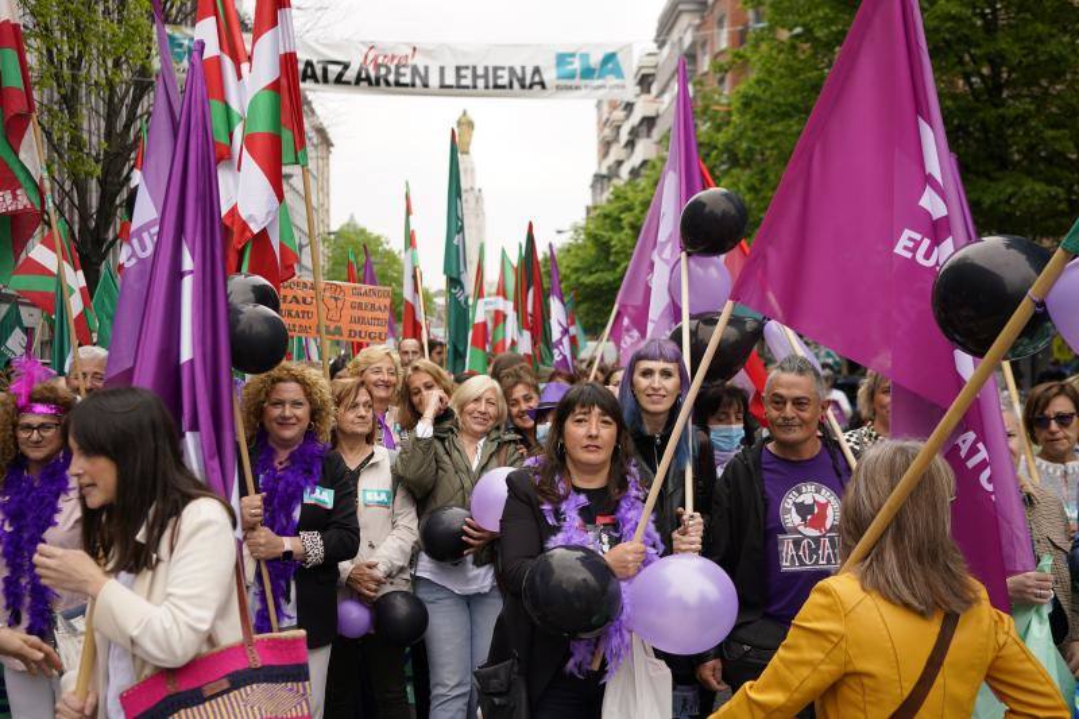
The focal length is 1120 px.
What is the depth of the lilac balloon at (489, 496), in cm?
505.1
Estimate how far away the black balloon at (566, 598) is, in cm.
349.8
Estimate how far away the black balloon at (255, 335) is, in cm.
433.6
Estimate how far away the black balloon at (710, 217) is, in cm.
482.0
